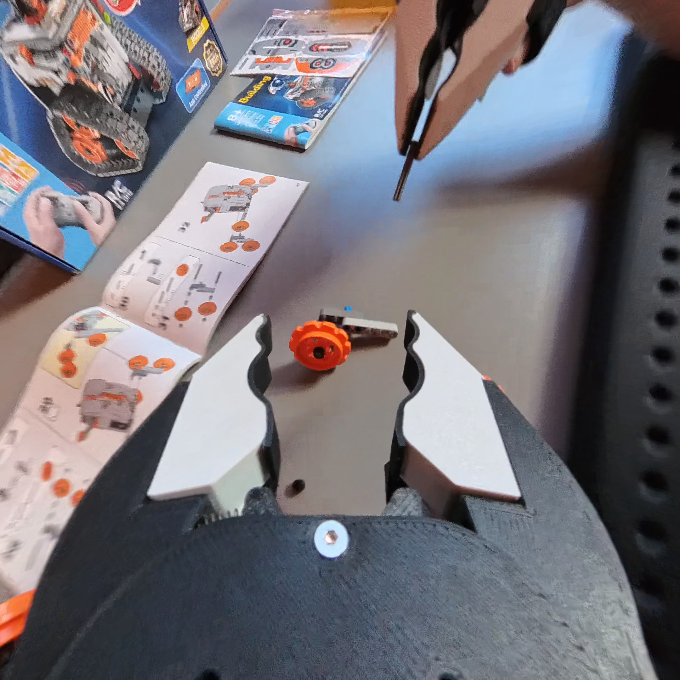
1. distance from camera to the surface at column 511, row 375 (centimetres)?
18.0 centimetres
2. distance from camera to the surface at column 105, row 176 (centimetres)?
27.6 centimetres
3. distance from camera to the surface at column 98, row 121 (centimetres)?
25.7 centimetres
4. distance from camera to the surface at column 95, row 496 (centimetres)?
6.1 centimetres
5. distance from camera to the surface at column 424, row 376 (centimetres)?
9.2 centimetres
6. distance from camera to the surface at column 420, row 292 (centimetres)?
21.1 centimetres
